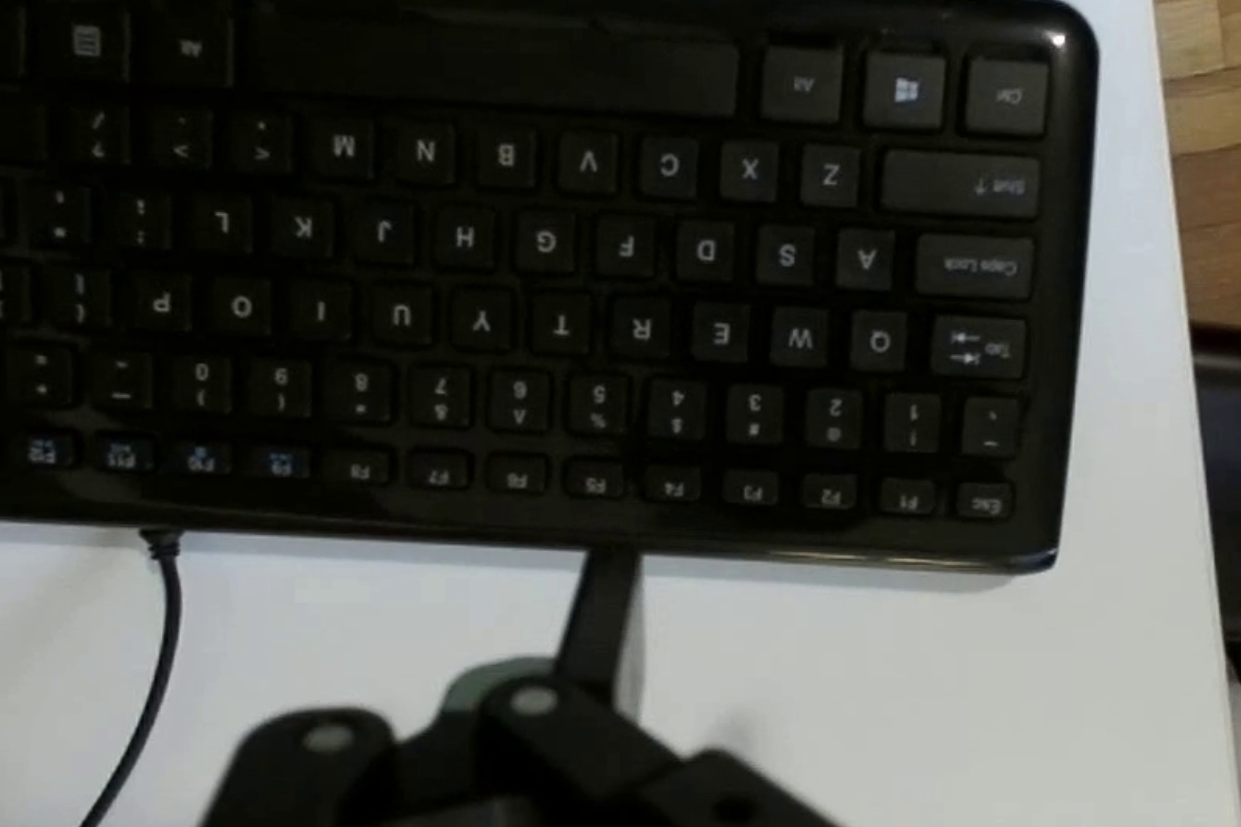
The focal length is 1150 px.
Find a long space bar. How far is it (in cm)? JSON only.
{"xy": [542, 69], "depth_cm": 26.7}
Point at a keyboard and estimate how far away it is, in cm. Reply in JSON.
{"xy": [244, 241], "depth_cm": 27.1}
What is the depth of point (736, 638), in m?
0.309
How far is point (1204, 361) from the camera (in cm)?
34.5
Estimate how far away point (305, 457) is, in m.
0.278
